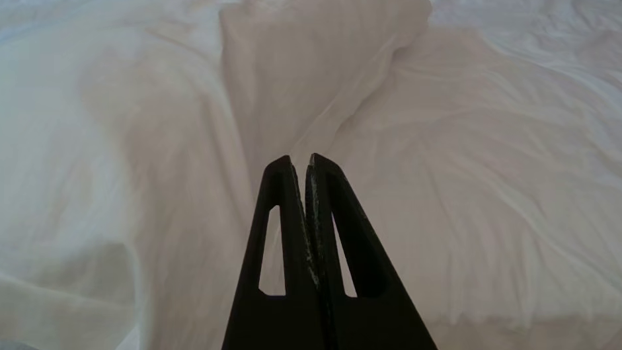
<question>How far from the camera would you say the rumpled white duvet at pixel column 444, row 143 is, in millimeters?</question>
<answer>about 595 millimeters</answer>
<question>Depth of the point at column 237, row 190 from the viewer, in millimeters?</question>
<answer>about 314 millimeters</answer>
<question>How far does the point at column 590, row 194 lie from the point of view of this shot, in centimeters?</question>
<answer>about 53.8 centimeters</answer>
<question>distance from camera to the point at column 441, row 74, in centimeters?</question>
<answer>about 74.3 centimeters</answer>
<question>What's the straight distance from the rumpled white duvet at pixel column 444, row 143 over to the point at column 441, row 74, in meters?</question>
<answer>about 0.199 meters</answer>
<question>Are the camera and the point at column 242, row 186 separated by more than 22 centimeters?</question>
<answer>yes</answer>
